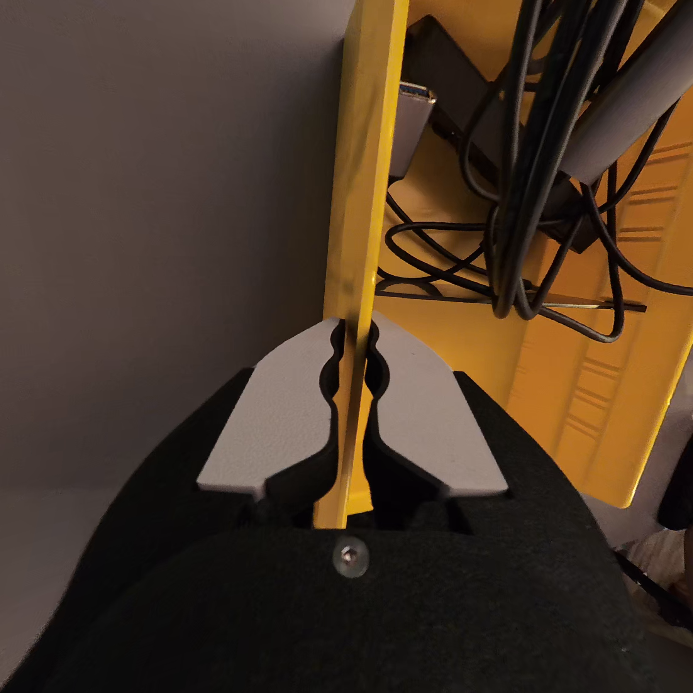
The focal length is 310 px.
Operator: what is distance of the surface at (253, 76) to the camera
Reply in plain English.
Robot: Seen from the camera, the surface at (253, 76) lies at a depth of 0.162 metres.
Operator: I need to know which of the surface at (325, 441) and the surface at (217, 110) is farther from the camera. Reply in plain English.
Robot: Between the surface at (325, 441) and the surface at (217, 110), the one lying at greater depth is the surface at (217, 110).
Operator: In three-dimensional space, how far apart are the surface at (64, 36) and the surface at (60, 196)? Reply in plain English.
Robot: Measured in 3D, the distance from the surface at (64, 36) to the surface at (60, 196) is 0.068 metres.
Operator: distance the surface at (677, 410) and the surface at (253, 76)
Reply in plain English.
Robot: The Euclidean distance from the surface at (677, 410) to the surface at (253, 76) measures 0.579 metres.
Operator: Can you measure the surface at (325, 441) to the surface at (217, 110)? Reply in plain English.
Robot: Taking depth into account, the surface at (325, 441) and the surface at (217, 110) are 0.182 metres apart.
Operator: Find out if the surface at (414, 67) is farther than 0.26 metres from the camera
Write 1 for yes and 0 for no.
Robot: 0
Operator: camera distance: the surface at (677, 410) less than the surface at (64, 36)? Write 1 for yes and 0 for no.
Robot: 0
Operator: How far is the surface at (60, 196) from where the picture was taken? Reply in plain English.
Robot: The estimated depth of the surface at (60, 196) from the camera is 0.154 metres.
